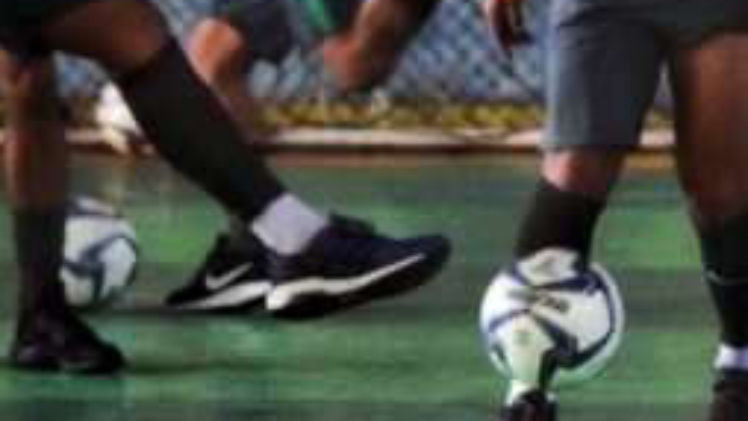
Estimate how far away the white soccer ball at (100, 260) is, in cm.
1701.6
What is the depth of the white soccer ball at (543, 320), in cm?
1305.5
